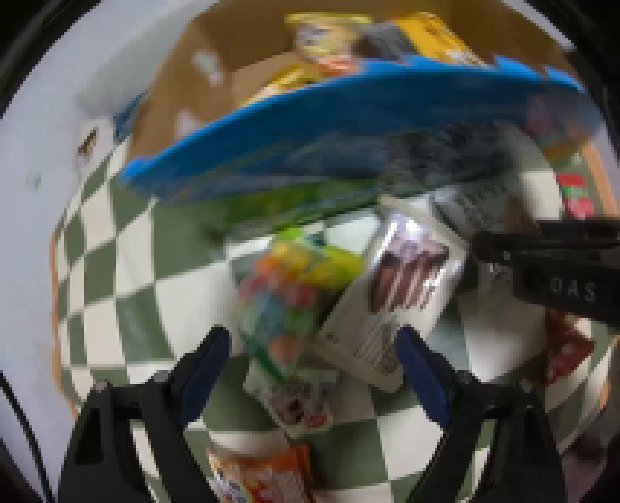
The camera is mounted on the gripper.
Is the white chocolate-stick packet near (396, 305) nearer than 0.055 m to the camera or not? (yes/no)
No

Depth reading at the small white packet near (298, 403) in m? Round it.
0.14

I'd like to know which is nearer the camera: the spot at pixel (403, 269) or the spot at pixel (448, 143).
spot at pixel (448, 143)

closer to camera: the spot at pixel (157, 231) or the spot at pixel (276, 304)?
spot at pixel (276, 304)

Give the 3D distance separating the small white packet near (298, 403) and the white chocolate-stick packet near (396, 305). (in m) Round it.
0.09

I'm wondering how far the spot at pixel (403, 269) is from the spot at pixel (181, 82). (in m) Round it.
0.21

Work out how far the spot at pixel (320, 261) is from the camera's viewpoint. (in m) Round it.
0.14

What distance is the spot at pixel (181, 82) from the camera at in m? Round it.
0.12

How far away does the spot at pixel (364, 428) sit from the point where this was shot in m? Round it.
0.13

